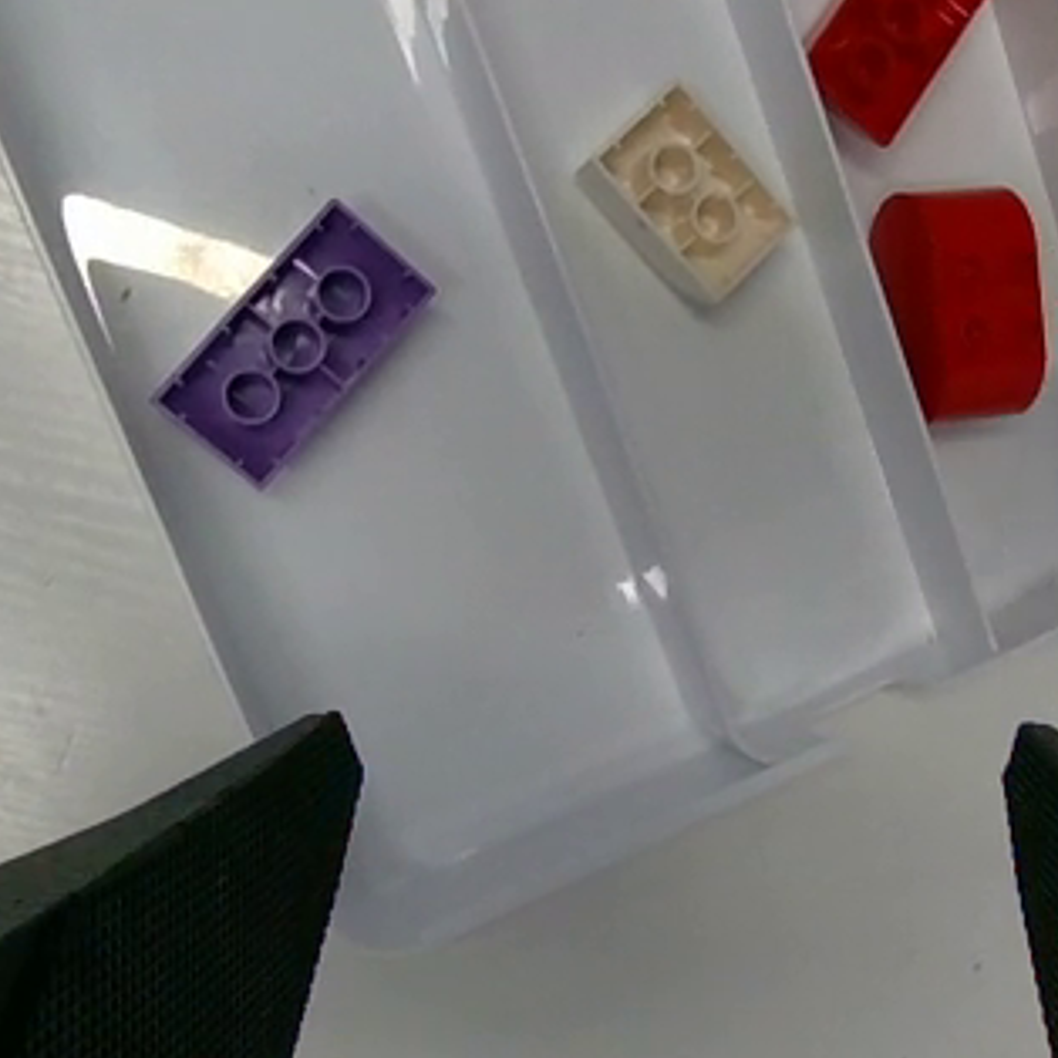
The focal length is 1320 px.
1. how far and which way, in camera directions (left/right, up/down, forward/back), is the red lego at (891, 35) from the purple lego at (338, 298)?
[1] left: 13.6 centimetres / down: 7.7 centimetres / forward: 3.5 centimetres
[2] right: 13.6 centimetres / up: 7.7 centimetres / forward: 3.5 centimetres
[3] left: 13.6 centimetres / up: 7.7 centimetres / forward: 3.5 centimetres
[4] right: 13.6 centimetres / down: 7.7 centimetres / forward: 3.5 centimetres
[2] right: 13.6 centimetres / up: 7.7 centimetres / forward: 3.5 centimetres
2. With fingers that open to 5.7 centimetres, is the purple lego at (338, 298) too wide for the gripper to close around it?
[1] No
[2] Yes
[1] No
